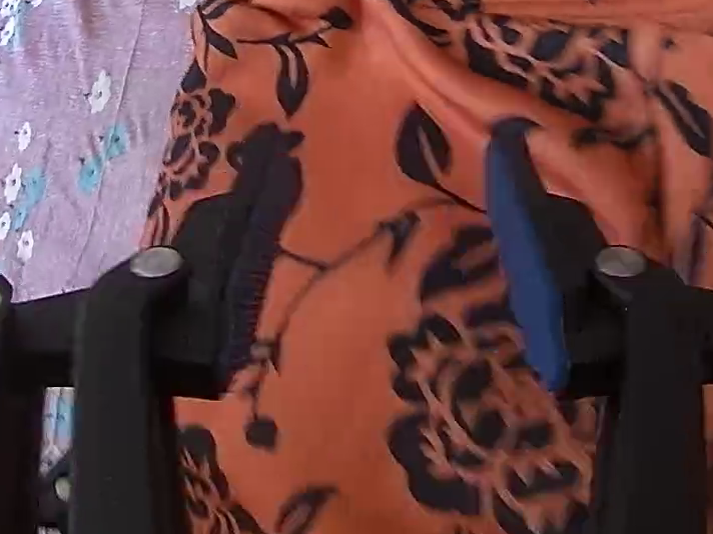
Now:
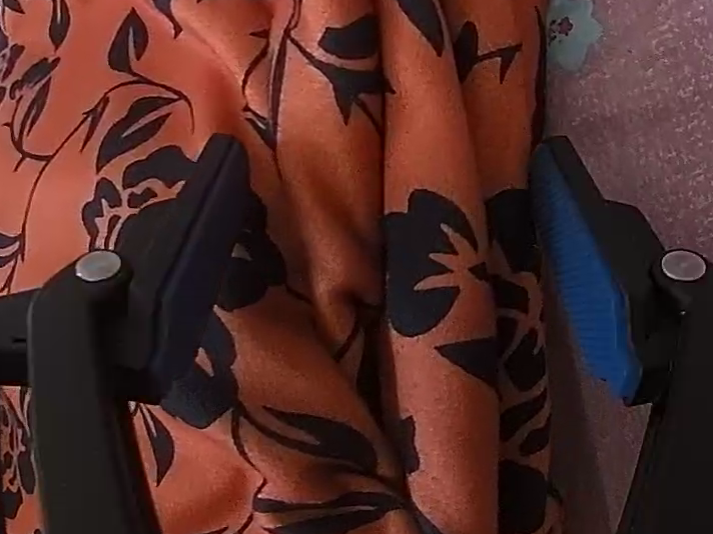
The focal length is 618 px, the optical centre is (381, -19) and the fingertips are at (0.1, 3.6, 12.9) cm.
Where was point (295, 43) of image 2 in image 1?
out of view
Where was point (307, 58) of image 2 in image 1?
out of view
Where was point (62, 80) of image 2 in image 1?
[320, 166]
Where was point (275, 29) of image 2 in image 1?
[674, 205]
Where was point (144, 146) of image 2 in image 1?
[484, 284]
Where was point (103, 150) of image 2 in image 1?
[427, 280]
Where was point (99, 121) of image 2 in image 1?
[409, 241]
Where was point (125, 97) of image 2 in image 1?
[443, 220]
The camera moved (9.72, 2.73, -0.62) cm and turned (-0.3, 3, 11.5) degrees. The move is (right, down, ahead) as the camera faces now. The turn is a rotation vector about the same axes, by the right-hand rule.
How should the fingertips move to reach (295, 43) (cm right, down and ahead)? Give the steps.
In image 1: out of view, so can't triangulate
Estimated depth ≈ 12.5 cm
Right of the camera = (x − centre x) × depth ÷ focal length = (295 − 381) × 12.5 ÷ 618 = -1.7 cm
Down from the camera = (y − centre y) × depth ÷ focal length = (43 − (-19)) × 12.5 ÷ 618 = 1.3 cm
From the fingertips = (right, down, depth) − fingertips = (-1.7, 1.3, 12.5) − (0.1, 3.6, 12.9) = (-1.8, -2.3, -0.4) cm
Is that point where the fingertips would close? no
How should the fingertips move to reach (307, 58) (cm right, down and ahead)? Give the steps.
In image 1: out of view, so can't triangulate
Estimated depth ≈ 12.2 cm
Right of the camera = (x − centre x) × depth ÷ focal length = (307 − 381) × 12.2 ÷ 618 = -1.5 cm
Down from the camera = (y − centre y) × depth ÷ focal length = (58 − (-19)) × 12.2 ÷ 618 = 1.5 cm
From the fingertips = (right, down, depth) − fingertips = (-1.5, 1.5, 12.2) − (0.1, 3.6, 12.9) = (-1.6, -2.1, -0.7) cm
Is that point where the fingertips would close? no
